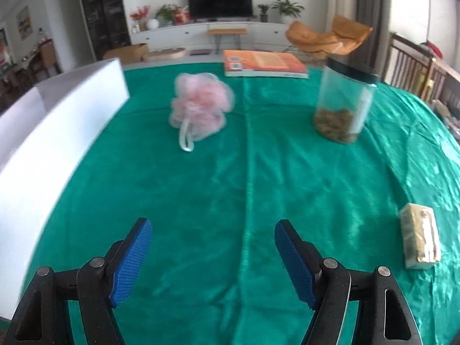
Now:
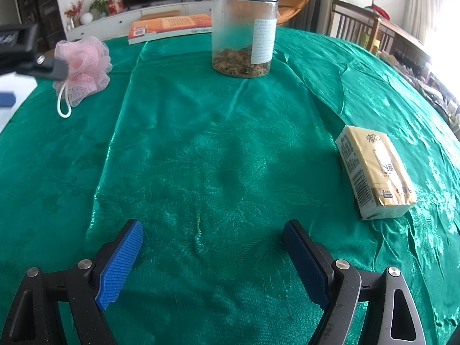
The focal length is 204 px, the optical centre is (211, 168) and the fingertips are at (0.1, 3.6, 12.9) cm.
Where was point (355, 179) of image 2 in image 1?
[406, 242]
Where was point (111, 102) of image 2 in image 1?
[235, 147]
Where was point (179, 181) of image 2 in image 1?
[307, 233]
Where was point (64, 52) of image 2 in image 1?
[188, 88]
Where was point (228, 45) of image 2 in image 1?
[325, 106]
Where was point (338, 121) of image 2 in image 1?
[402, 193]
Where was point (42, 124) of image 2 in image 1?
[156, 150]
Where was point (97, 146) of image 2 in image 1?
[235, 192]
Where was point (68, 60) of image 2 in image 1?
[193, 97]
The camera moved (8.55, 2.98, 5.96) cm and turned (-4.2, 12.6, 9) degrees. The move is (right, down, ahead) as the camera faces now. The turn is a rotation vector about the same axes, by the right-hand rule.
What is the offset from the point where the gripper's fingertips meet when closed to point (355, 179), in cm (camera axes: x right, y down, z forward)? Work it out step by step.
In image 1: (406, 242)
Lens distortion: too large to triangulate
Estimated depth: about 12.4 cm
Right of the camera: about 10.8 cm
Down from the camera: about 0.9 cm
Offset = (right, down, depth) - fingertips = (10.8, 0.9, 12.4) - (0.1, 3.6, 12.9) = (10.7, -2.7, -0.5) cm
Is that point where the fingertips would close? no
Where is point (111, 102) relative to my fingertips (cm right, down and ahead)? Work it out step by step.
In image 1: (235, 147)
Lens distortion: too large to triangulate
Estimated depth: about 21.4 cm
Right of the camera: about -12.0 cm
Down from the camera: about -7.9 cm
Offset = (right, down, depth) - fingertips = (-12.0, -7.9, 21.4) - (0.1, 3.6, 12.9) = (-12.1, -11.5, 8.5) cm
Is that point where the fingertips would close? no
